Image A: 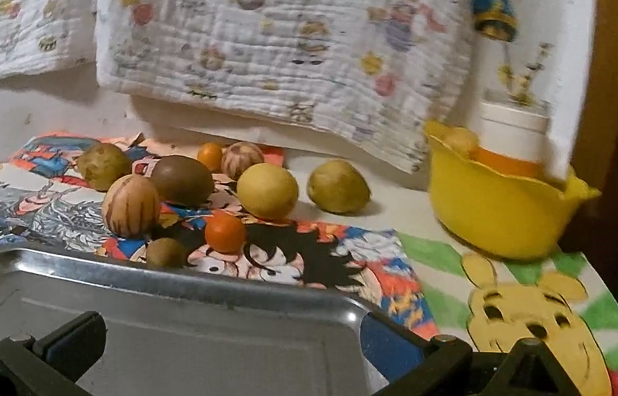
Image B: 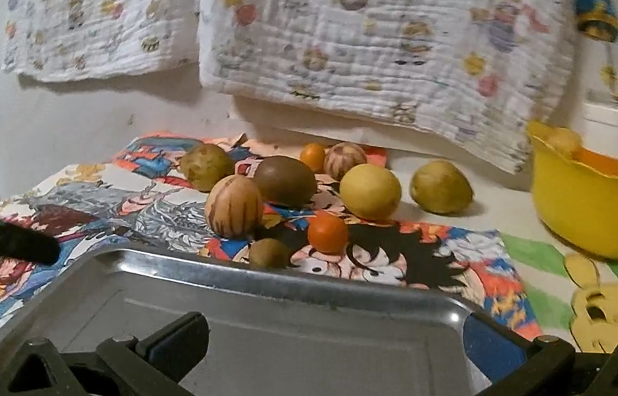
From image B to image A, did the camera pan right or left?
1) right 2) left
1
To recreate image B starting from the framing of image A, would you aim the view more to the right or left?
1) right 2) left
2
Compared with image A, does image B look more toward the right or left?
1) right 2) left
2
